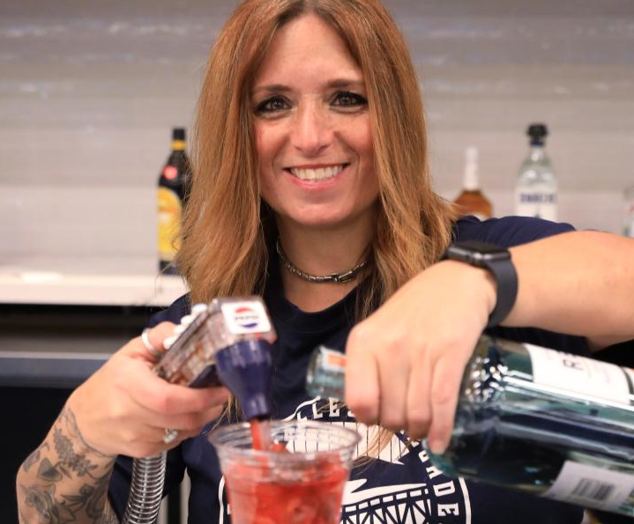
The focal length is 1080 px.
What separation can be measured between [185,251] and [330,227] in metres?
0.19

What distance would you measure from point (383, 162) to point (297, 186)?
12 cm

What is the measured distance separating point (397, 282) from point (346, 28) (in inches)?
12.1

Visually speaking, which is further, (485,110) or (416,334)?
(485,110)

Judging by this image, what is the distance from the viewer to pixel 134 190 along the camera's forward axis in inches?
108

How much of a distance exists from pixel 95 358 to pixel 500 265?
1.36m

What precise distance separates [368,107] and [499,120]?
1407 millimetres

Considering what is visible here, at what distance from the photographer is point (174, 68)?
2.72 metres

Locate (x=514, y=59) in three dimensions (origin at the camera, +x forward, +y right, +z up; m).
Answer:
(2.63, 0.48, 0.49)

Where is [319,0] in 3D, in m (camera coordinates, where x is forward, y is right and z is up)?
(1.29, 0.00, 0.31)

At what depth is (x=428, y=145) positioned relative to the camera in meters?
1.42

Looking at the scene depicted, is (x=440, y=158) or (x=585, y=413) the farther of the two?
(x=440, y=158)

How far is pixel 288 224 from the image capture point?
1.41 m

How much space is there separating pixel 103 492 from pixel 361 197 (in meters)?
0.47

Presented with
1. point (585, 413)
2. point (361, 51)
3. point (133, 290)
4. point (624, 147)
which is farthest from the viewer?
point (624, 147)

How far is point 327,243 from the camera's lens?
4.52 ft

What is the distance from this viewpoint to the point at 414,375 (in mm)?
761

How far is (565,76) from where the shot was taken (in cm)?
263

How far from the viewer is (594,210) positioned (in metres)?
2.65

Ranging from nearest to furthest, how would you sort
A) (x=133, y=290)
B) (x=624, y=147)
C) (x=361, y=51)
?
(x=361, y=51) → (x=133, y=290) → (x=624, y=147)

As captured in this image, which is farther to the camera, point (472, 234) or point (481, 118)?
point (481, 118)

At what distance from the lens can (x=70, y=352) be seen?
2123mm

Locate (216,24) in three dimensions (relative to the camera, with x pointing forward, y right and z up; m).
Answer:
(2.70, -0.25, 0.59)
